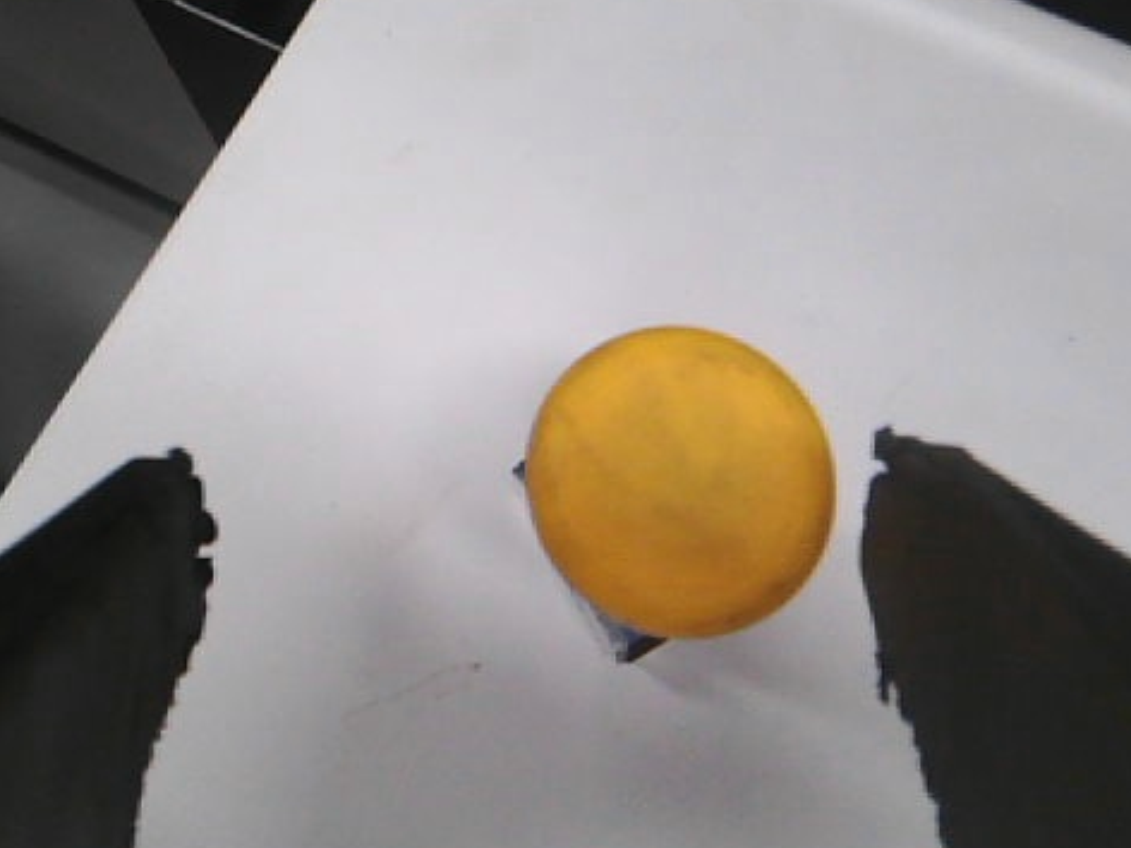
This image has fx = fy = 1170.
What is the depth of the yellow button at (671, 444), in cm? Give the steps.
True size ≈ 3.8 cm
Opposite edges: (643, 330), (718, 632)
Size in the image = √((718 - 643)² + (632 - 330)²) = 311 px
Distance from the camera = focal length × true size / size in the image = 1170 × 3.8 / 311 = 14.3 cm
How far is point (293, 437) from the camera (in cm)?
21.8
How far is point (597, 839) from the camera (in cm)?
19.8
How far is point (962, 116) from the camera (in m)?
0.243
